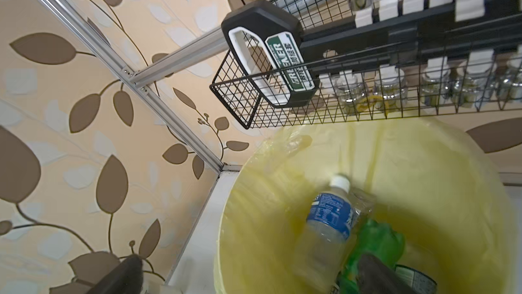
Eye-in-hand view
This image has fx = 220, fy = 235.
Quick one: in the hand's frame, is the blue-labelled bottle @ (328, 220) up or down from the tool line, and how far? Down: 16.7 cm
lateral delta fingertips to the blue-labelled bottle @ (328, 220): Right: 12.6 cm
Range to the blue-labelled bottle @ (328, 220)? ~34.1 cm
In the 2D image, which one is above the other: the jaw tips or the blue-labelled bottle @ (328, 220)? The blue-labelled bottle @ (328, 220)
